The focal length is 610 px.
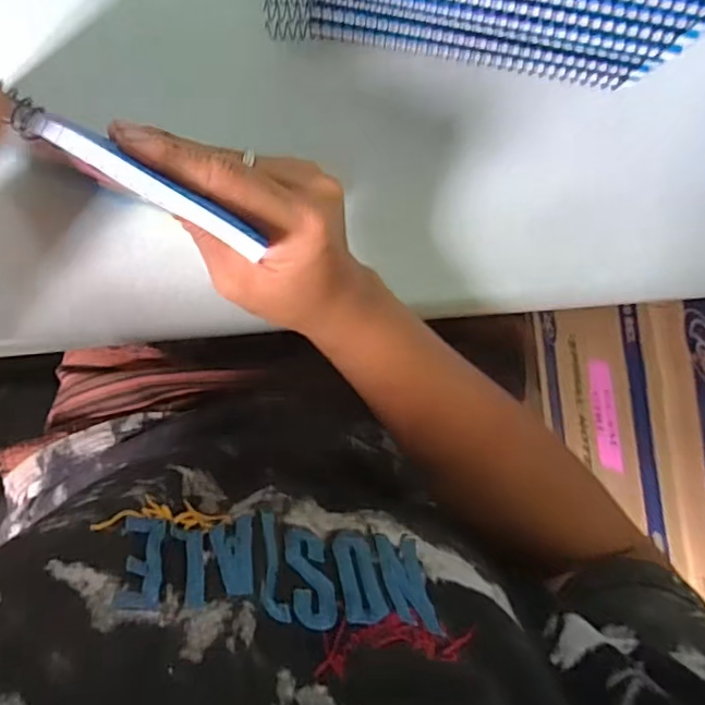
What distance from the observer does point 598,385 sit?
0.916 metres

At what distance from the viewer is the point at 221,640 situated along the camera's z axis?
214 mm

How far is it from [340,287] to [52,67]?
22.9 centimetres

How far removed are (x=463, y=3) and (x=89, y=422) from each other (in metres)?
0.378

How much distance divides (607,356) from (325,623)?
71.8 centimetres

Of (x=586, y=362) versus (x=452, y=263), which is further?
(x=586, y=362)

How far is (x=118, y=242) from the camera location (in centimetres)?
33.4

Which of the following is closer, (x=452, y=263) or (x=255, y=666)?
(x=255, y=666)

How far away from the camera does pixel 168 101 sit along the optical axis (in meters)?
0.338

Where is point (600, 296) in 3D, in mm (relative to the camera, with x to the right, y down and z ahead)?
(139, -39, 390)

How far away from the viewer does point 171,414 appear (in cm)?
44.5

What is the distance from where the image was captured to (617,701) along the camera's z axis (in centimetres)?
25.8

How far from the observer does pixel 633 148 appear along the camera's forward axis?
389 mm

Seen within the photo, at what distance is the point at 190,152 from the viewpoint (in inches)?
8.24

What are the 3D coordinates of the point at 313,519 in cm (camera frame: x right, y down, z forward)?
(-2.3, 7.3, 30.4)

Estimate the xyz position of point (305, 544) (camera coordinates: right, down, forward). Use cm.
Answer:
(-2.5, 7.8, 28.3)

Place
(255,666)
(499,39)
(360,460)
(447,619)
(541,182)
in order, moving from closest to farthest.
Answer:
(255,666)
(447,619)
(499,39)
(541,182)
(360,460)

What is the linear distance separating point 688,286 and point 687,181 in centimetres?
6.3

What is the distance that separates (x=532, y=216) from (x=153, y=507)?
26.8cm

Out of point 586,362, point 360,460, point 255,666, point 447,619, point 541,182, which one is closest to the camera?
point 255,666

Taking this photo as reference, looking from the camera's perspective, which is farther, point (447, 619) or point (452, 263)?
point (452, 263)

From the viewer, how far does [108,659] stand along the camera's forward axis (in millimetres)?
205

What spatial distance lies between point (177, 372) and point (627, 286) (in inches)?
12.01
